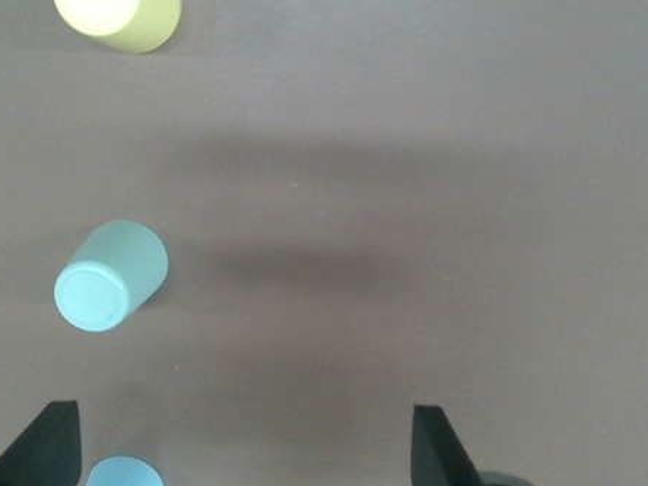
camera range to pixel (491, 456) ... 55.6 centimetres.
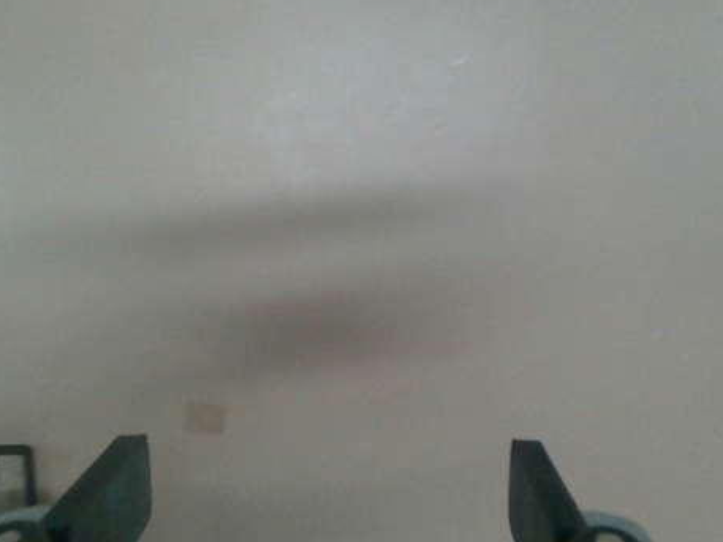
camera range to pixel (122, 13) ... 41.4 centimetres.
